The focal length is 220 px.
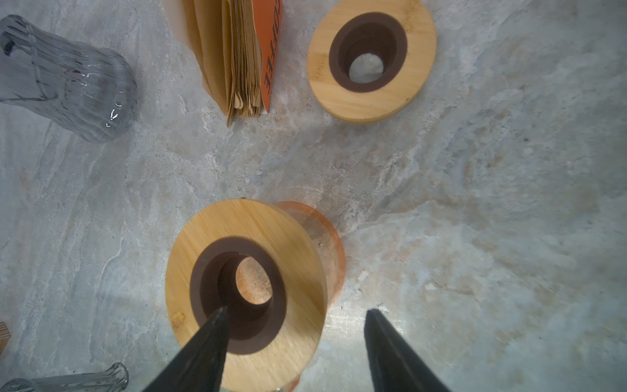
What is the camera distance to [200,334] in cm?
7.7

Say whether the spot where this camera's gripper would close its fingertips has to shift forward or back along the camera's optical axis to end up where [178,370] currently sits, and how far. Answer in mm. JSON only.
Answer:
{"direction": "back", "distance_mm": 31}

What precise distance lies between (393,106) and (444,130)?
5.2cm

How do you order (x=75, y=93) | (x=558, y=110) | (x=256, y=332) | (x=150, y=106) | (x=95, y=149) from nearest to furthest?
(x=256, y=332)
(x=558, y=110)
(x=75, y=93)
(x=150, y=106)
(x=95, y=149)

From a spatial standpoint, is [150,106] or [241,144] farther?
[150,106]

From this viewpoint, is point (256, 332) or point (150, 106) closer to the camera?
point (256, 332)

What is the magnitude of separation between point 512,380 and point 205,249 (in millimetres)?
242

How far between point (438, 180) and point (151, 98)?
13.18 inches

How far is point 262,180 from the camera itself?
0.231m

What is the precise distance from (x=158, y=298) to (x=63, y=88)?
0.231 meters

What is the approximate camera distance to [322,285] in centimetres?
11.0

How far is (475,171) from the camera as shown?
0.177m

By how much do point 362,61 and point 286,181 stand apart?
0.419 ft

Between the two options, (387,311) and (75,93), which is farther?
(75,93)

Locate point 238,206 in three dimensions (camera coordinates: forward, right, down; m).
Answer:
(0.125, -0.033, 0.006)

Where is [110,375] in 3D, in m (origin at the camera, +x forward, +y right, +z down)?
(0.265, -0.225, 0.203)

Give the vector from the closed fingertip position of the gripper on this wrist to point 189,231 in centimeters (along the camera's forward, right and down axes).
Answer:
(3.9, -6.4, -3.0)

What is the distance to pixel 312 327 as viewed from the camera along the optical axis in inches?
4.34

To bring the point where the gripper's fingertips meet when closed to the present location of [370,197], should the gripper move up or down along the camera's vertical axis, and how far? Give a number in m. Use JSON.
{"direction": "up", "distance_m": 0.049}

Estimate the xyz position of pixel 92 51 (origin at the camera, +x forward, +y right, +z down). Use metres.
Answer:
(0.244, -0.227, -0.151)

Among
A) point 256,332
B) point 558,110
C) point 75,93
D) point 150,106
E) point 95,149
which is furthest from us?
point 95,149

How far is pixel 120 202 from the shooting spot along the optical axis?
28.9 centimetres

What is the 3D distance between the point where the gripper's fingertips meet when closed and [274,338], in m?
0.031

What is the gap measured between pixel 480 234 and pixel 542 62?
5.10 inches

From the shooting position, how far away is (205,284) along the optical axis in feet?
0.428

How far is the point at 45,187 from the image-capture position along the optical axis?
337 millimetres

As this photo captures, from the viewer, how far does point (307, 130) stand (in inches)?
8.61
